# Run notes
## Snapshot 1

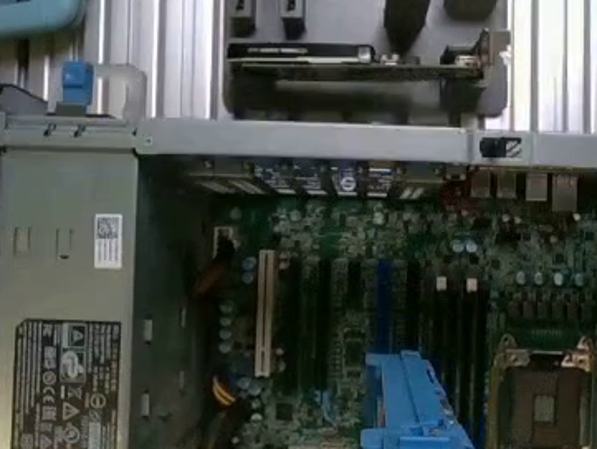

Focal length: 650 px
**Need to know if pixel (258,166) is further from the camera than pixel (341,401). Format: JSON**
{"result": false}

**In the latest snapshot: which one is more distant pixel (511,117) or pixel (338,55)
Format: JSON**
{"result": "pixel (511,117)"}

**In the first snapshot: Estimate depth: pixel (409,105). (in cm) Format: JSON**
{"result_cm": 47.5}

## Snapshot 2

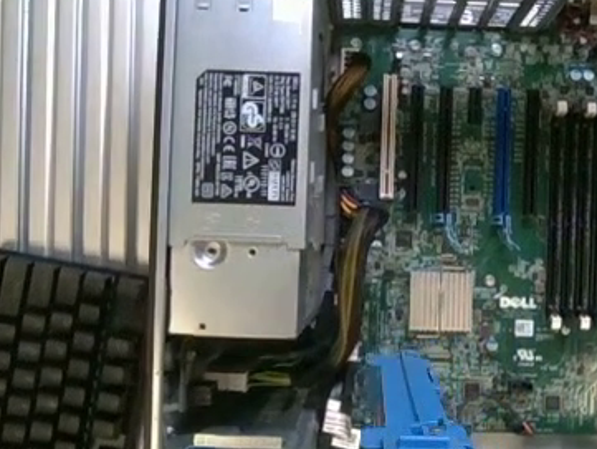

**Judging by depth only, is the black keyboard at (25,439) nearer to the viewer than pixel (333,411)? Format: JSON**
{"result": false}

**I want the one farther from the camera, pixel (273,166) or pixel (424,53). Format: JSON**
{"result": "pixel (424,53)"}

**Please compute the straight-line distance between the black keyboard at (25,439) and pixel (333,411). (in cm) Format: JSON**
{"result_cm": 22.5}

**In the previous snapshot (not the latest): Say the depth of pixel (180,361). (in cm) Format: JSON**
{"result_cm": 39.8}

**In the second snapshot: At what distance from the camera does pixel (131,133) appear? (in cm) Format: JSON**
{"result_cm": 50.1}

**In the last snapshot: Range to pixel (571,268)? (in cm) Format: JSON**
{"result_cm": 44.5}

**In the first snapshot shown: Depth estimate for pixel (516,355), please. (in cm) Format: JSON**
{"result_cm": 44.0}

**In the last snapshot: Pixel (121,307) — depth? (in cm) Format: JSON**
{"result_cm": 46.9}

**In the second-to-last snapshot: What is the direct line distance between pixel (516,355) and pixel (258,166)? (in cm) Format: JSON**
{"result_cm": 23.2}

